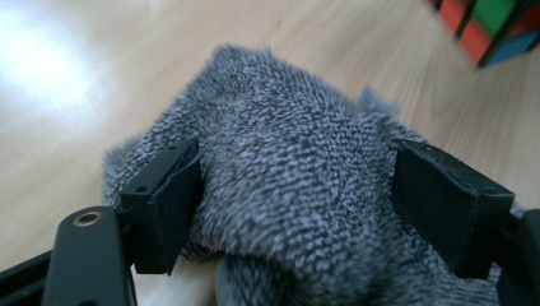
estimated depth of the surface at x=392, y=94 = 0.189 meters
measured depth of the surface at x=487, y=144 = 0.171 meters
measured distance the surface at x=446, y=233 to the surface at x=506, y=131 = 0.154 meters
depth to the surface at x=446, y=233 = 0.074 meters
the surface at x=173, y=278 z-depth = 0.101 meters
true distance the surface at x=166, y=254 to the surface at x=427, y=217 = 0.075 meters
